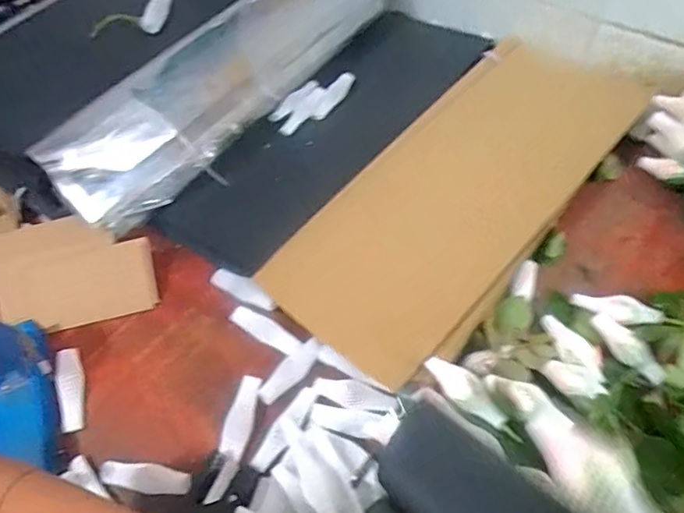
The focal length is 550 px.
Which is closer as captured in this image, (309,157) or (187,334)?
(187,334)

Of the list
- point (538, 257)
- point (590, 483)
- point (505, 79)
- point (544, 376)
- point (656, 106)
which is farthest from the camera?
point (505, 79)

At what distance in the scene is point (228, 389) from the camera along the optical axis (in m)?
0.57

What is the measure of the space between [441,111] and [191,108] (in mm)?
320

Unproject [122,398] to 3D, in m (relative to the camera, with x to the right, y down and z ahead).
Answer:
(-0.228, 0.148, 0.584)

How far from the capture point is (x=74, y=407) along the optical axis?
0.57 metres

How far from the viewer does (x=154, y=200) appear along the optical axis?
0.69m

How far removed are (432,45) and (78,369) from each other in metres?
0.66

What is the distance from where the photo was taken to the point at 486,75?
2.513 ft

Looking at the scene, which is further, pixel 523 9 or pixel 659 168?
pixel 523 9

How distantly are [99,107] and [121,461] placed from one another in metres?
0.37

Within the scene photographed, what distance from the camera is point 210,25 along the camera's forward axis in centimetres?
69.2

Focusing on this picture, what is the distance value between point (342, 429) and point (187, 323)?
8.71 inches

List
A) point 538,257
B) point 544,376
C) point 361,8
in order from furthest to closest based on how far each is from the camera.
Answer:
1. point 361,8
2. point 538,257
3. point 544,376

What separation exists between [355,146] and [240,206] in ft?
0.59

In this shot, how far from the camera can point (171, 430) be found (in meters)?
0.55

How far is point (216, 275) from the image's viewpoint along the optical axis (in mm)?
646

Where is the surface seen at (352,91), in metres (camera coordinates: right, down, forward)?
(0.016, -0.244, 0.813)

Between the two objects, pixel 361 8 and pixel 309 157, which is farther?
pixel 361 8

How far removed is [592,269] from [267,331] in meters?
0.37

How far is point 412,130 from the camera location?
0.70m

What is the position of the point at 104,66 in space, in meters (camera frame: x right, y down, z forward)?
(-0.316, -0.254, 0.751)

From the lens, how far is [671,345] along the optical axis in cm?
51.6
